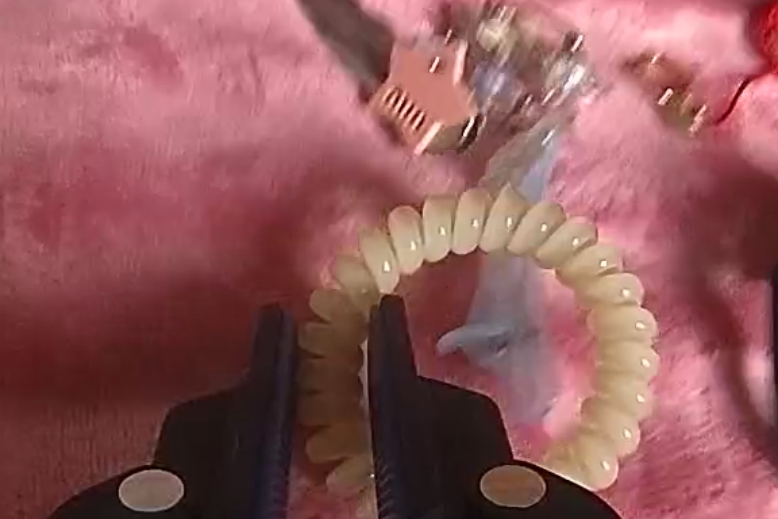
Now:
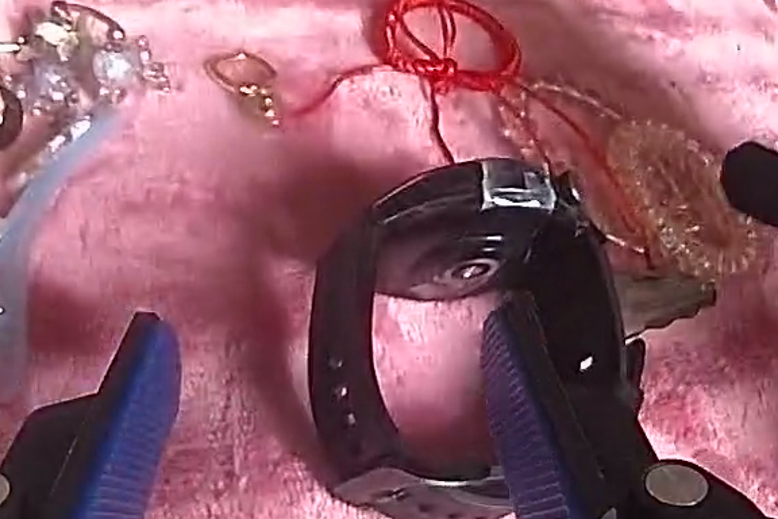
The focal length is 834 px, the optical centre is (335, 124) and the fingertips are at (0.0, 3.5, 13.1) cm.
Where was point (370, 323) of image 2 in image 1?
out of view
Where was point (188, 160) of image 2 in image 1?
[632, 167]
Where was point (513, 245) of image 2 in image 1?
out of view
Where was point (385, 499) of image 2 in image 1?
out of view
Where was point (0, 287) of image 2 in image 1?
[515, 308]
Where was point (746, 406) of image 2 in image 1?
out of view
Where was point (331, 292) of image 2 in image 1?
out of view
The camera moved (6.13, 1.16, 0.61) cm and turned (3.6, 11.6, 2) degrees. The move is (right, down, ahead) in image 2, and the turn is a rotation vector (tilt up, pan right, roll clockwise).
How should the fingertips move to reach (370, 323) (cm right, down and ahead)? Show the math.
Same point in image 1: out of view, so can't triangulate
Depth by eye ~ 13.3 cm
Right of the camera = (x - centre x) * depth / focal length = (370 - 335) * 13.3 / 834 = 0.6 cm
Down from the camera = (y - centre y) * depth / focal length = (323 - 124) * 13.3 / 834 = 3.2 cm
Offset = (right, down, depth) - fingertips = (0.6, 3.2, 13.3) - (0.0, 3.5, 13.1) = (0.6, -0.3, 0.2) cm
Between the fingers? yes
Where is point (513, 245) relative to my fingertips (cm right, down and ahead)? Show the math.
Same point in image 1: out of view, so can't triangulate
Depth by eye ~ 15.7 cm
Right of the camera = (x - centre x) * depth / focal length = (513 - 335) * 15.7 / 834 = 3.4 cm
Down from the camera = (y - centre y) * depth / focal length = (245 - 124) * 15.7 / 834 = 2.3 cm
Offset = (right, down, depth) - fingertips = (3.4, 2.3, 15.7) - (0.0, 3.5, 13.1) = (3.4, -1.2, 2.6) cm
Between the fingers? no
